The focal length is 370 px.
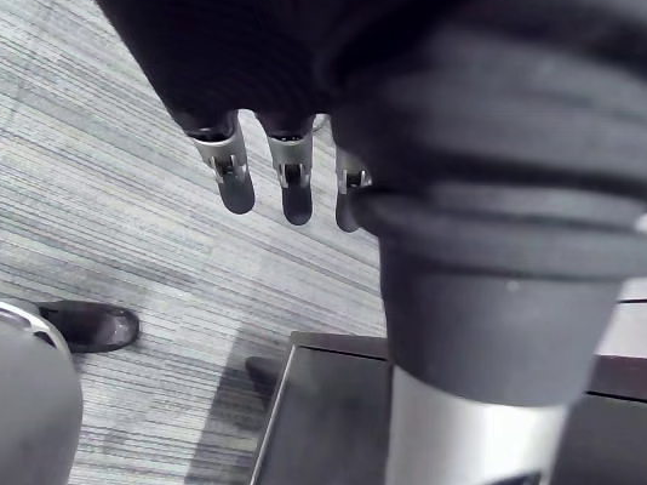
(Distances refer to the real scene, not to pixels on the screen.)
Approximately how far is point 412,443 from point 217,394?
597 mm

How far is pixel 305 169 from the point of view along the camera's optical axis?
153mm

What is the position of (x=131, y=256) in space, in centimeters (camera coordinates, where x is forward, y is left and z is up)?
(56.8, 29.0, -2.2)

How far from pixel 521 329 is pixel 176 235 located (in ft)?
2.00

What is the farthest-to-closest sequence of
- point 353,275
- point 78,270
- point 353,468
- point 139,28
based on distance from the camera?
point 353,275 > point 78,270 > point 353,468 > point 139,28

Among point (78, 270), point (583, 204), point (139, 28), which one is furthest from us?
point (78, 270)

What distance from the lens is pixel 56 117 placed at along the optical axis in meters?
0.55

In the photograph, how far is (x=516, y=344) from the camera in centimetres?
5.3

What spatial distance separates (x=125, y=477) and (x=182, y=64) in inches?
25.08

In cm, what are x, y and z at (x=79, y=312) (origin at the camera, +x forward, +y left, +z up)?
(51.5, 33.5, -9.7)

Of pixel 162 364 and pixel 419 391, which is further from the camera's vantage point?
pixel 162 364

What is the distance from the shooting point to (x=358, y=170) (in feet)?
0.44

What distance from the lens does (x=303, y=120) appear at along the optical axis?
0.337 ft

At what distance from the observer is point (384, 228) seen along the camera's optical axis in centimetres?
6.4

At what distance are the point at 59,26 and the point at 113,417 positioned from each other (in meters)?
0.58

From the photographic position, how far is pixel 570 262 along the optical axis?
49mm

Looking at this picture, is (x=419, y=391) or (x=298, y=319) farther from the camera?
(x=298, y=319)

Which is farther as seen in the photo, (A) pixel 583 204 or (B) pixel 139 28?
(B) pixel 139 28

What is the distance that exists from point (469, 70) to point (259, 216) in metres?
0.63

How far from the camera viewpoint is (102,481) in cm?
51.5

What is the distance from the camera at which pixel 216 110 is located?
0.327 ft

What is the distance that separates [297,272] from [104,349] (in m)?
0.32

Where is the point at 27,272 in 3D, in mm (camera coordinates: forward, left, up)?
(512, 400, -41)
